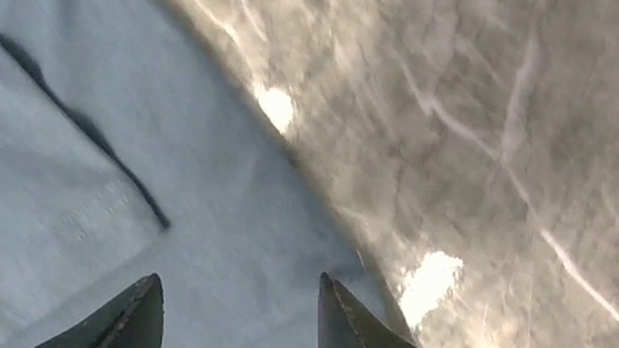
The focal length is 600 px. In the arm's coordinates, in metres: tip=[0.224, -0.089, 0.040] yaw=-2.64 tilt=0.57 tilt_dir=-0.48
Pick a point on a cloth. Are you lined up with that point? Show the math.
Cloth: at (218, 215)
Where the gripper would land: (278, 241)
Offset right in the image ≈ -0.019 m
Offset up in the image ≈ 0.006 m
Image right, in the arm's axes = (cos(yaw), sin(yaw)) = (cos(-2.64), sin(-2.64)) = (-0.877, -0.481)
Image up, in the arm's axes = (-sin(yaw), cos(yaw)) = (0.481, -0.877)
Move = offset right × image right + offset up × image up = -0.019 × (-0.877, -0.481) + 0.006 × (0.481, -0.877) = (0.020, 0.004) m
Goal = tip + move = (0.224, -0.089) + (0.020, 0.004) = (0.244, -0.085) m
Length of the move = √(0.020² + 0.004²) = 0.02040 m
Lined up (within 0.02 m)? 0.02040 ≥ 0.02, so no
